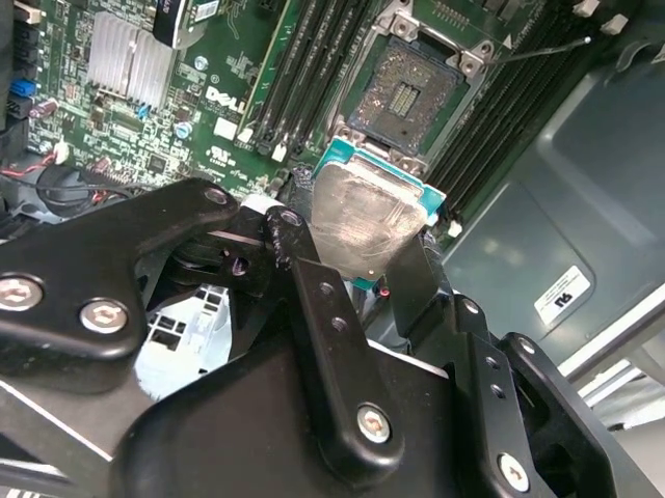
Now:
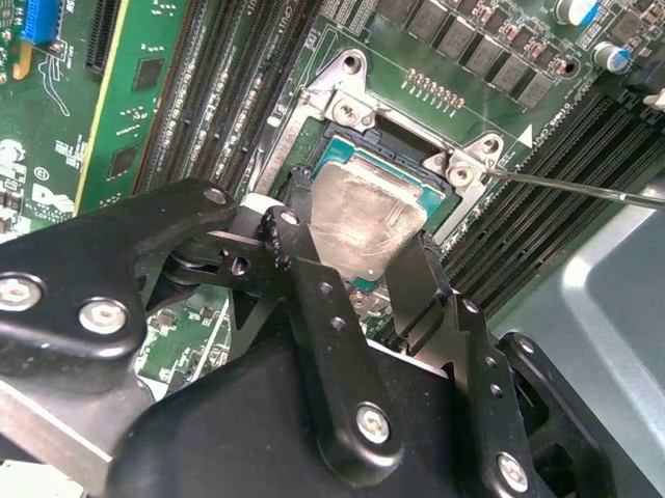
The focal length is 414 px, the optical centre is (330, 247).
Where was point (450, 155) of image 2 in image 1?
[462, 54]
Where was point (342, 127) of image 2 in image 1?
[398, 38]
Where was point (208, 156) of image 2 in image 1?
[319, 60]
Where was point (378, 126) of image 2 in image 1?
[419, 38]
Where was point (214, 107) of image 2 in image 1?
[324, 30]
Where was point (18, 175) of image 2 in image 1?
[200, 80]
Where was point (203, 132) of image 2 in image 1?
[315, 47]
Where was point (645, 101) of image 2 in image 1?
[574, 10]
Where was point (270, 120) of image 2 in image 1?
[356, 37]
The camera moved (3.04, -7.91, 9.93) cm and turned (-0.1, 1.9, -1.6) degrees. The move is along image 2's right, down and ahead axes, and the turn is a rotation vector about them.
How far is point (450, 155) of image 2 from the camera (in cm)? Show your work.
In image 1: (462, 54)
Lens distortion: small
With the camera's turn undone = (462, 54) rotated by (0.1, -1.9, 1.6) degrees = (452, 59)
Shift in y = 59 - 155 = -96 px
Pixels from centre = 59 - 247 = -188 px
Depth = (focal length * move down - pixels from centre * move ahead) / shift = (414 * (-7.91) - (-188) * 9.93) / (-96) = (-3274.74 - (-1866.84)) / (-96) = -1407.9 / (-96) = 14.7 cm
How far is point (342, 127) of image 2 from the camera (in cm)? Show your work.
In image 1: (398, 38)
Lens distortion: small
With the camera's turn undone = (398, 38) rotated by (0.1, -1.9, 1.6) degrees = (390, 40)
Shift in y = 40 - 127 = -87 px
Pixels from centre = 40 - 247 = -207 px
Depth = (focal length * move down - pixels from centre * move ahead) / shift = (414 * (-7.91) - (-207) * 9.93) / (-87) = (-3274.74 - (-2055.51)) / (-87) = -1219.23 / (-87) = 14.0 cm
